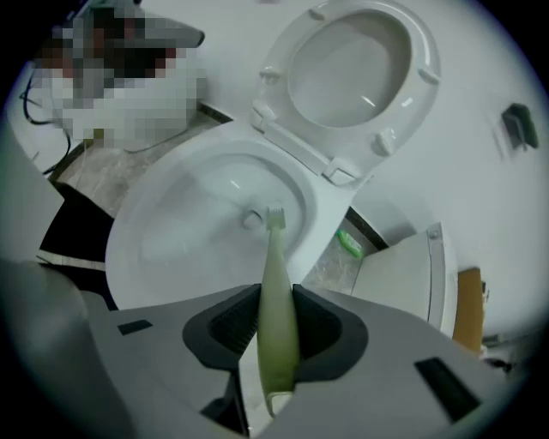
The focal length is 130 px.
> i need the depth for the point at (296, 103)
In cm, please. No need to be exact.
Around 21 cm.
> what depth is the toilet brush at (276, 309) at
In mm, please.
84 mm from the camera.
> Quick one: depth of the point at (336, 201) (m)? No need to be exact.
Estimated at 0.27 m.
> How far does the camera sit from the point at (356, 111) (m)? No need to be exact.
0.20 m from the camera.
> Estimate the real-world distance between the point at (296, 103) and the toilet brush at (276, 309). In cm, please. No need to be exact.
I get 34 cm.
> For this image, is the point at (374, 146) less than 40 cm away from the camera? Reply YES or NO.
YES
